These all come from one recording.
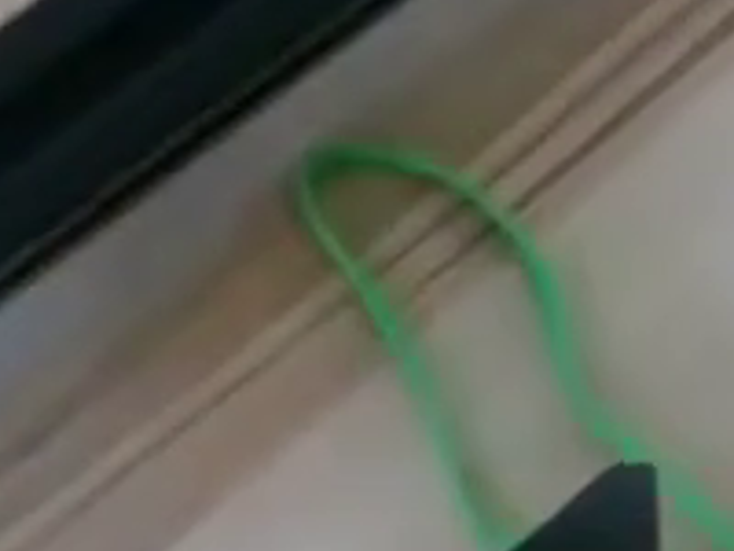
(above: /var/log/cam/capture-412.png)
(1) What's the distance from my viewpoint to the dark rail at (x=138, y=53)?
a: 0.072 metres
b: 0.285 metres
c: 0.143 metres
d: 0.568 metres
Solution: c
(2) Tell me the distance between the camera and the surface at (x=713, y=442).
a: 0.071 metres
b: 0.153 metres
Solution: b
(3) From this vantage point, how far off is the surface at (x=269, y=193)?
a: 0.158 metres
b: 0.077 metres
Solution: a
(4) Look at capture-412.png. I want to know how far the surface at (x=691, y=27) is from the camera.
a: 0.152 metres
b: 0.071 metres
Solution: a
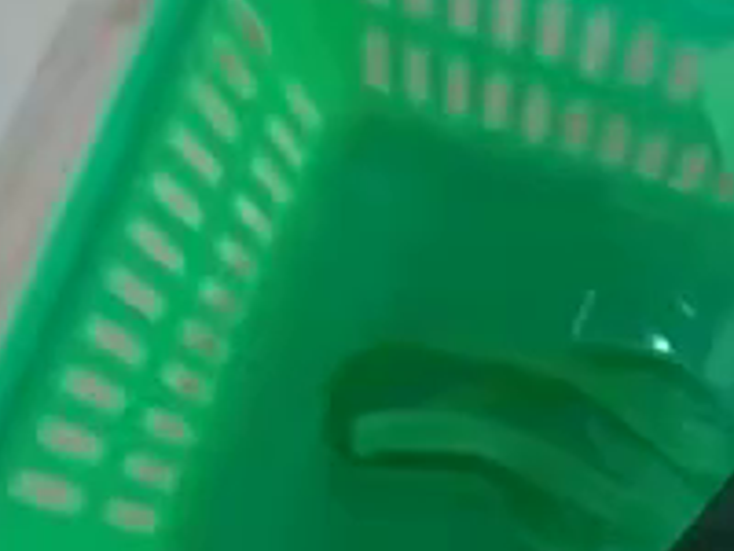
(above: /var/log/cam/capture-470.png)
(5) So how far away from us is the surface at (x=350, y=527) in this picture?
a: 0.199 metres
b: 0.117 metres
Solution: a
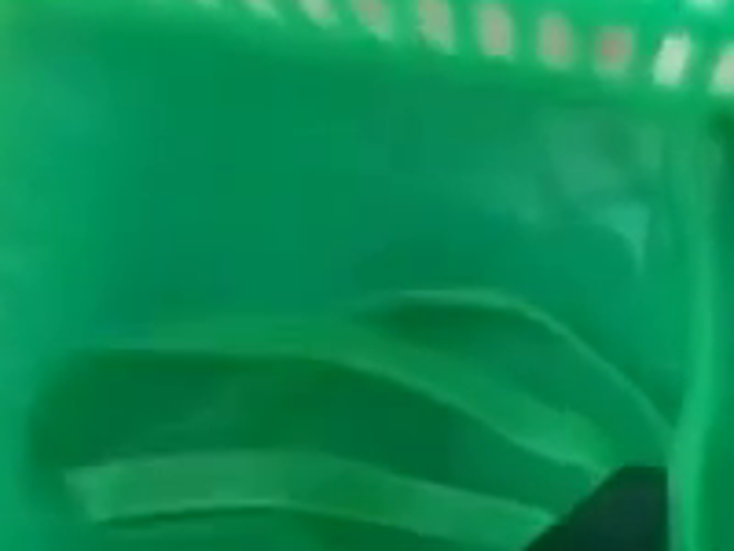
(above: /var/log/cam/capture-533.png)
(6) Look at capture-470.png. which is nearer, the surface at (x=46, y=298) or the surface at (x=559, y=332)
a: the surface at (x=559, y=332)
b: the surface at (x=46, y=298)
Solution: b
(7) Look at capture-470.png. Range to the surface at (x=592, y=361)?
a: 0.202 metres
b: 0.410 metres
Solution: a
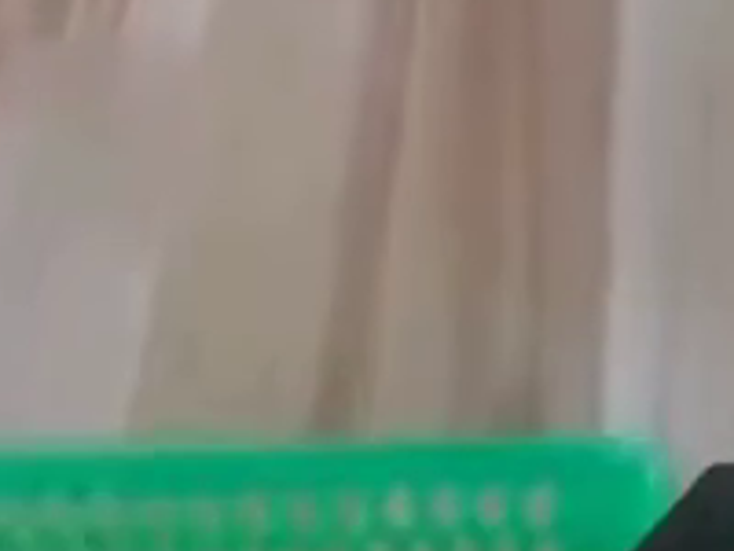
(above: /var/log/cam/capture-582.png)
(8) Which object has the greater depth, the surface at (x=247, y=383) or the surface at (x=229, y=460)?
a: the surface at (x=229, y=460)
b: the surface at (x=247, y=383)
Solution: b
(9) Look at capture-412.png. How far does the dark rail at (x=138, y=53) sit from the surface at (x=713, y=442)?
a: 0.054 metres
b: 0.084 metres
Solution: b
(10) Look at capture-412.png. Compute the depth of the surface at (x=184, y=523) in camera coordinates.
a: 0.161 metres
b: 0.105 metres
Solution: a
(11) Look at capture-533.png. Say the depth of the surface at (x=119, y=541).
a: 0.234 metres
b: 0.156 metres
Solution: b
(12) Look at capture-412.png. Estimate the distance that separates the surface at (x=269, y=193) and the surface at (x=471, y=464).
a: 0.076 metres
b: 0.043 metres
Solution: b
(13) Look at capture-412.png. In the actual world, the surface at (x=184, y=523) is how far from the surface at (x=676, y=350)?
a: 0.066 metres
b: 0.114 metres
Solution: a
